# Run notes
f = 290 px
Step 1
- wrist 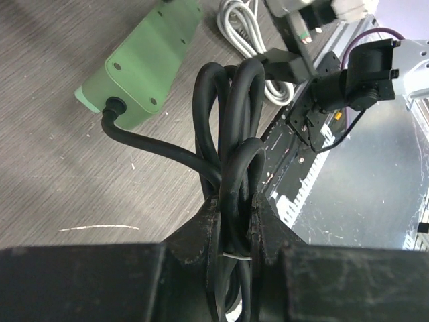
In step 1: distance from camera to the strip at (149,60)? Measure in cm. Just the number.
26.7
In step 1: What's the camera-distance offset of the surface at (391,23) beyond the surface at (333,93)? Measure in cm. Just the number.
17.4
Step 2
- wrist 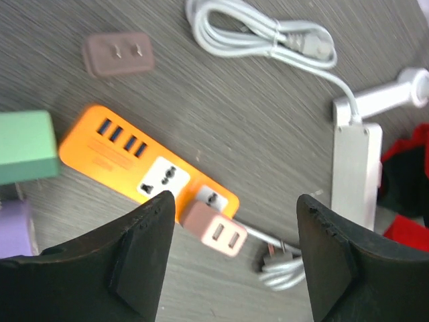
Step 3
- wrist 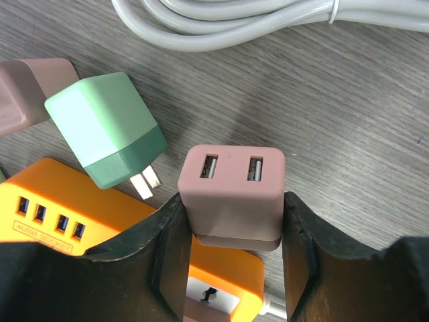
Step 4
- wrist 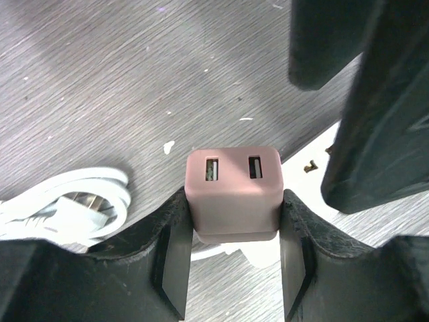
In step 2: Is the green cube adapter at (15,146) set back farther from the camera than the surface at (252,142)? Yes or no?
No.
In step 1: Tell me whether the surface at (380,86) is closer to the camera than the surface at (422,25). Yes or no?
Yes.
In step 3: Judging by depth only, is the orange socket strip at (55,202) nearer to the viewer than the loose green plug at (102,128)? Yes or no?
No.
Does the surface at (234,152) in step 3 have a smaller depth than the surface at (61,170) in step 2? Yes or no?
Yes.
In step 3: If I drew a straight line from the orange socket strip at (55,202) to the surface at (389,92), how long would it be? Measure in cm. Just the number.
17.9
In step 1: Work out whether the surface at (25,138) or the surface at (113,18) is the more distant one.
surface at (113,18)
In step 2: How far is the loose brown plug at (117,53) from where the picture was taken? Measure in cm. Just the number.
19.5
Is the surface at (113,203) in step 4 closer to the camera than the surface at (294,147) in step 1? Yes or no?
Yes.
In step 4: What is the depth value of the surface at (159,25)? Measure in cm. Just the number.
23.9
